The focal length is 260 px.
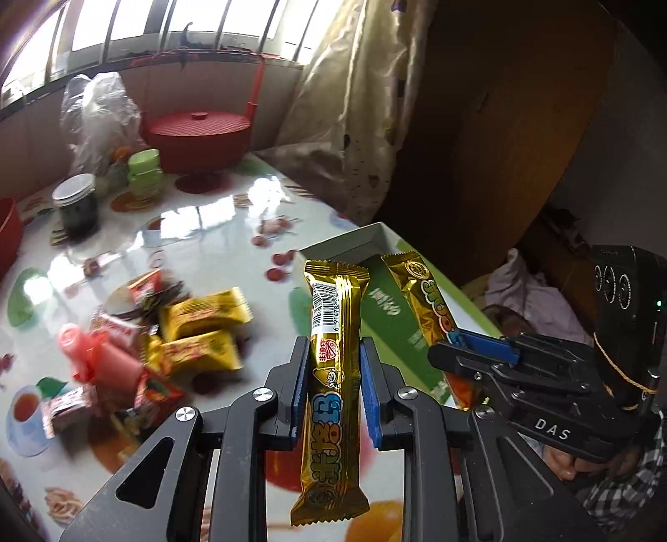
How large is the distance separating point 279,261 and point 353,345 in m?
0.199

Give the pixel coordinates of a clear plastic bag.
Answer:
(96, 113)

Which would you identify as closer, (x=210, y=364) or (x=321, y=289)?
(x=321, y=289)

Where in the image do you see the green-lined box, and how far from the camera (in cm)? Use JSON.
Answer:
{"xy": [388, 325], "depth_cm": 27.0}

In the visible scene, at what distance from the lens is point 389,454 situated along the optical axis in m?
0.177

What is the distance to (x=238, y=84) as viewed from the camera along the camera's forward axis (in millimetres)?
491

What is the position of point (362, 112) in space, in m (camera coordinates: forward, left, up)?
(0.590, -0.087, 0.460)

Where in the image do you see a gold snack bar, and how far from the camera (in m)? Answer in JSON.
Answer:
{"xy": [334, 375], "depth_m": 0.102}

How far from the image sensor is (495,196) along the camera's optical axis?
29.58 inches

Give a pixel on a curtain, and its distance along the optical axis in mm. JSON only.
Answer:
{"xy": [354, 104], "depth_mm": 572}

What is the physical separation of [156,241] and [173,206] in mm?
78

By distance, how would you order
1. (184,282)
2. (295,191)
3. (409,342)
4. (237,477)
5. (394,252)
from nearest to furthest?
1. (237,477)
2. (184,282)
3. (409,342)
4. (394,252)
5. (295,191)

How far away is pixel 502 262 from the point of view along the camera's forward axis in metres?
0.838

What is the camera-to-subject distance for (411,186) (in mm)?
927

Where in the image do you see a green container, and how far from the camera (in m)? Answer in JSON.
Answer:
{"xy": [143, 168], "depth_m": 0.265}

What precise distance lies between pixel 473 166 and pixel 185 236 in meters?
0.907

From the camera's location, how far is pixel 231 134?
0.373 meters

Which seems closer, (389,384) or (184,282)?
(389,384)

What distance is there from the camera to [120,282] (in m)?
0.201

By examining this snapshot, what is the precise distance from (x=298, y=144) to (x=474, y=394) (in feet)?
2.339

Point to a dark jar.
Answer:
(77, 204)

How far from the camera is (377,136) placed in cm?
63.4

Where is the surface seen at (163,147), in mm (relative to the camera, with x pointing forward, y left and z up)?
(319, 282, 223)
